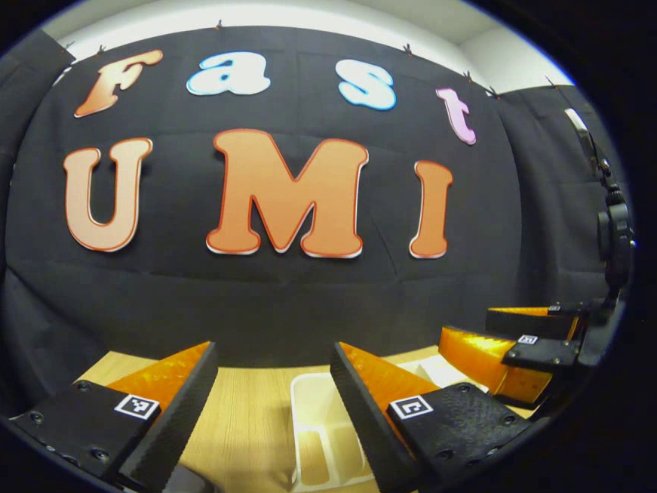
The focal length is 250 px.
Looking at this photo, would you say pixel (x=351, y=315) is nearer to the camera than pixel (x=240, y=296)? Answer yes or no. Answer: No
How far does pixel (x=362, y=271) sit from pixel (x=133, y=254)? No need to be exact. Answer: 58 cm
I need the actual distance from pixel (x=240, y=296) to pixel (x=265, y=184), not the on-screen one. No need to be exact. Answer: 31 cm
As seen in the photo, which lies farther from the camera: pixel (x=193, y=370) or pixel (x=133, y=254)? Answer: Pixel (x=133, y=254)
